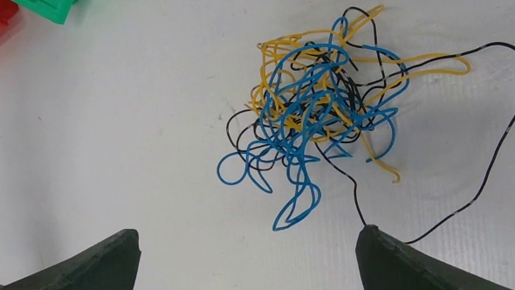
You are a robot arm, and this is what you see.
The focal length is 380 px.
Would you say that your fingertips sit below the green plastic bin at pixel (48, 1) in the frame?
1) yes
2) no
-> 1) yes
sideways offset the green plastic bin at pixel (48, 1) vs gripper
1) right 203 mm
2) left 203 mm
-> 2) left 203 mm
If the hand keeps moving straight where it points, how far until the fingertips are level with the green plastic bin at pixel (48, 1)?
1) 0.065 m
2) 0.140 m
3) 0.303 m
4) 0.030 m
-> 3) 0.303 m
